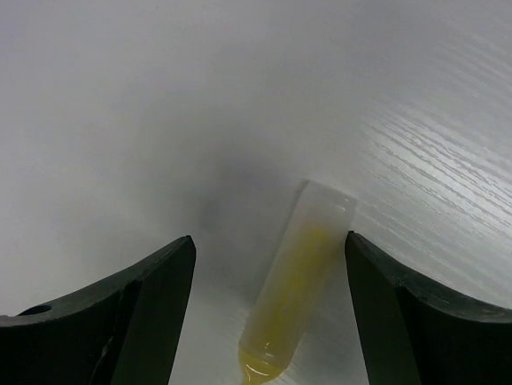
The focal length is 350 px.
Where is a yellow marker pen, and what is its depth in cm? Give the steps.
Pixel: (298, 292)
Opposite edges: (263, 286), (311, 306)
Size in pixels = √((311 - 263)² + (306 - 286)²) = 52 px
Physical size ≈ 2.2 cm
Distance = focal length · physical size / size in pixels = 350 · 2.2 / 52 = 14.8 cm
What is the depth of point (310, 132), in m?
0.148
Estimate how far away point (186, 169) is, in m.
0.157
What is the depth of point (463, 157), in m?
0.139
